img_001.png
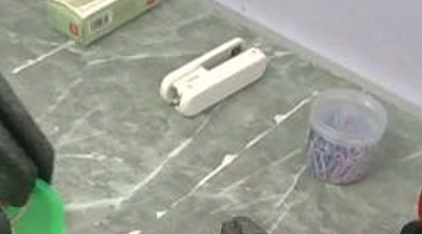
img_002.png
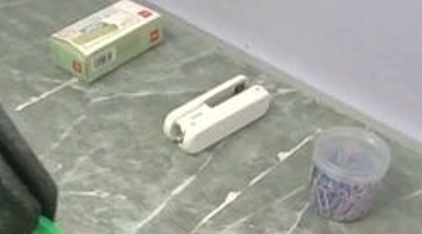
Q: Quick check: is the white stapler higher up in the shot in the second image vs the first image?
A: No
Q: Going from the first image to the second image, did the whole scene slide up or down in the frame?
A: Down
